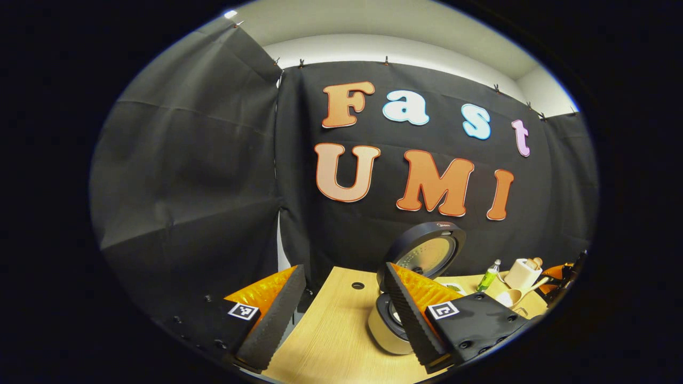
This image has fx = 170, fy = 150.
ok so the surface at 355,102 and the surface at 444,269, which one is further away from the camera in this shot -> The surface at 355,102.
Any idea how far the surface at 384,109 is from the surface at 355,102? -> 163 millimeters.
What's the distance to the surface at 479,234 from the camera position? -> 683 millimeters.
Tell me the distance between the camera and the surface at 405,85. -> 714 millimeters.
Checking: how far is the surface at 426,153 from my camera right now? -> 729 millimeters.
